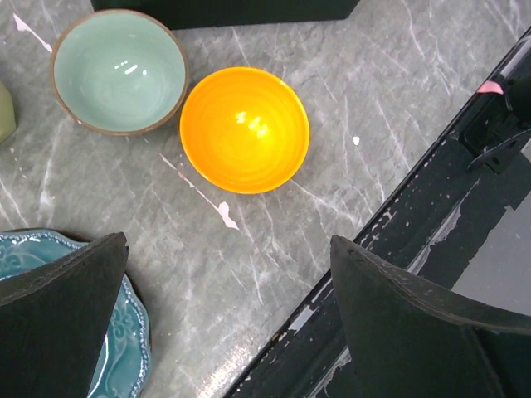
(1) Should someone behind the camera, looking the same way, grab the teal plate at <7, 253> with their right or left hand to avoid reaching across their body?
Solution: left
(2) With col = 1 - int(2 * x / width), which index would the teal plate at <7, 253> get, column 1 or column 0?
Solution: column 1
